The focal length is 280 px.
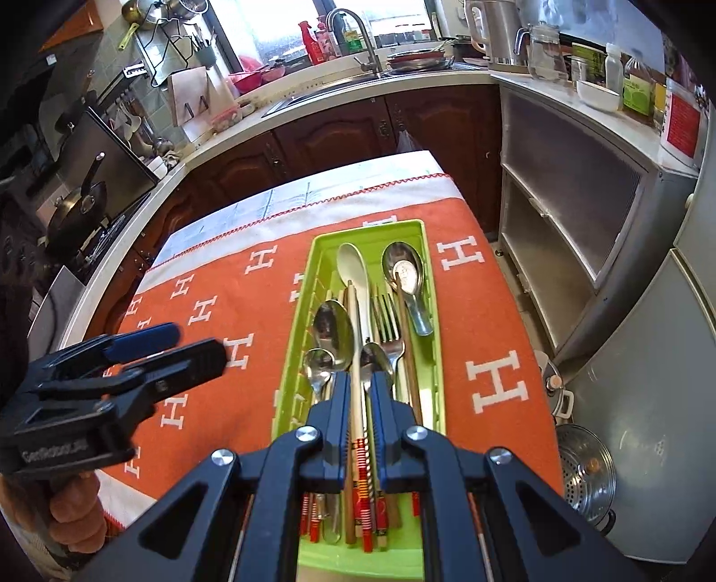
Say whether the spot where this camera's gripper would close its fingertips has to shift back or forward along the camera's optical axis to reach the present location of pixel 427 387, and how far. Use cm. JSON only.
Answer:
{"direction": "forward", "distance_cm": 7.8}

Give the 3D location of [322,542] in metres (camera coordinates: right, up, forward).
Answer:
(-0.028, -0.180, 0.151)

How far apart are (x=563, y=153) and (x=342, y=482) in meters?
0.707

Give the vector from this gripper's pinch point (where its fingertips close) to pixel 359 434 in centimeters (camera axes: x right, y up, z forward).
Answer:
(-0.1, -5.8, 6.1)

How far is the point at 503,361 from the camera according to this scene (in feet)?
0.661

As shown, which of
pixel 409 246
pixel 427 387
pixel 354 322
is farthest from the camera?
pixel 409 246

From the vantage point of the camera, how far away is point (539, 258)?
71.6cm

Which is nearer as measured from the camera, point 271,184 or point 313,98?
point 313,98

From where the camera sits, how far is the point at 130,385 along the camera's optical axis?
7.3 centimetres

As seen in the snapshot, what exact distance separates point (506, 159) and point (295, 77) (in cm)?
101.2

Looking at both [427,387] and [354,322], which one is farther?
[354,322]

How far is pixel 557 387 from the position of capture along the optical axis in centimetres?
57.3

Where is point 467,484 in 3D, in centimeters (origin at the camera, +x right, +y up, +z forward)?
(3.3, -5.3, 6.5)

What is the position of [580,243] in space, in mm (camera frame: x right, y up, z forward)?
(506, 149, 462)

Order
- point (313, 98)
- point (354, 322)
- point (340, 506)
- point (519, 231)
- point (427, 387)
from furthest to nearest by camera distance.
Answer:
point (519, 231) > point (313, 98) > point (354, 322) > point (427, 387) > point (340, 506)

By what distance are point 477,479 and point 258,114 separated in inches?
47.66

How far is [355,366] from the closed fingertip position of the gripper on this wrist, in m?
0.093

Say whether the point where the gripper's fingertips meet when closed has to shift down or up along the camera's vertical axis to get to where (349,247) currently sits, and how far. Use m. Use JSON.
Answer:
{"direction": "up", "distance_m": 0.100}

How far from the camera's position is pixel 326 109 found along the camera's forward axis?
665 millimetres

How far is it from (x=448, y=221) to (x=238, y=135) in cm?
76.8

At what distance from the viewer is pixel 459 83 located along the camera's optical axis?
0.575 m

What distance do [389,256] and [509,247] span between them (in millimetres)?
865

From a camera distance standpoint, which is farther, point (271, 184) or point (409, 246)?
point (271, 184)

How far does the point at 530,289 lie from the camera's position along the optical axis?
80.4 cm

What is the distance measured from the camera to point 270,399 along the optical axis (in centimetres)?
24.1

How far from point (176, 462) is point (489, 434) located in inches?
12.30

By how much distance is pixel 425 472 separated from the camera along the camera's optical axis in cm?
6.6
